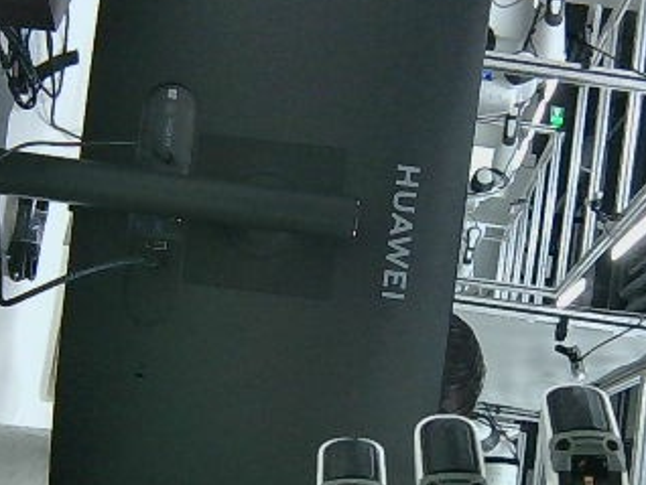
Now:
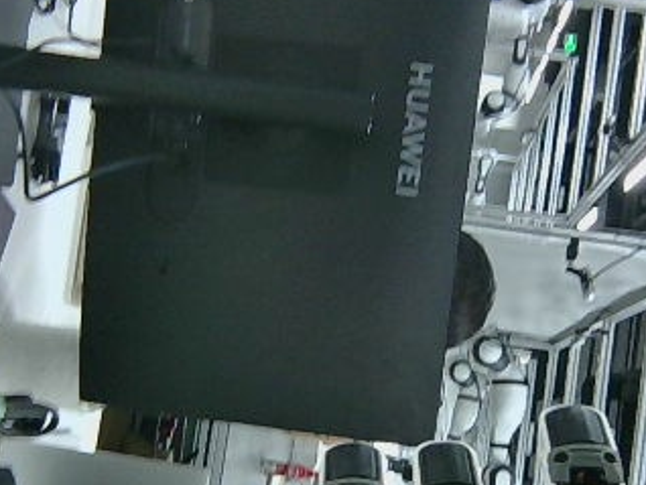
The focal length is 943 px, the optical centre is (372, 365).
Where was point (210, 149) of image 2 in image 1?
[191, 250]
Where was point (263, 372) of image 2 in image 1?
[243, 483]
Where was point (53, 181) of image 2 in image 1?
[29, 279]
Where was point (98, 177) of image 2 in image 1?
[74, 280]
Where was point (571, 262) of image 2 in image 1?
[561, 342]
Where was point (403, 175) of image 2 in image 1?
[389, 278]
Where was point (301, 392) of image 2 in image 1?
out of view
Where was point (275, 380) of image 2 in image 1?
out of view
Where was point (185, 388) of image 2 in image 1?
out of view
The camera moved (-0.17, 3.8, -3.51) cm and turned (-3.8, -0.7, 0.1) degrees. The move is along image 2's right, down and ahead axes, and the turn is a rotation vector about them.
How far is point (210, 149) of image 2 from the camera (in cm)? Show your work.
In image 1: (191, 250)
Lens distortion: small
With the camera's turn undone = (191, 250) rotated by (3.8, 0.7, -0.1) degrees = (201, 187)
Parallax in y = 187 - 149 = 38 px
Pixels from centre = 187 - 365 = -178 px
Depth = (focal length · move down - pixels from centre · move ahead) / parallax = (943 · 3.8 - (-178) · (-3.51)) / 38 = (3583.4 - 624.78) / 38 = 2958.62 / 38 = 77.9 cm
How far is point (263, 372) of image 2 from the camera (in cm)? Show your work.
In image 1: (243, 483)
Lens distortion: small
With the camera's turn undone = (243, 483) rotated by (3.8, 0.7, -0.1) degrees = (256, 420)
Parallax in y = 420 - 372 = 48 px
Pixels from centre = 420 - 365 = 55 px
Depth = (focal length · move down - pixels from centre · move ahead) / parallax = (943 · 3.8 - 55 · (-3.51)) / 48 = (3583.4 - (-193.05)) / 48 = 3776.45 / 48 = 78.7 cm
